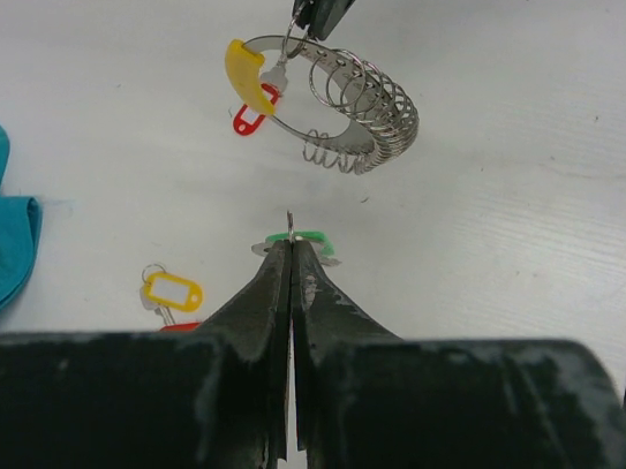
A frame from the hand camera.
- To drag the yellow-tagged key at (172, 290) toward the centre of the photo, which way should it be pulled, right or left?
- Right.
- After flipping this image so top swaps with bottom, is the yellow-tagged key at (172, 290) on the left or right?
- Left.
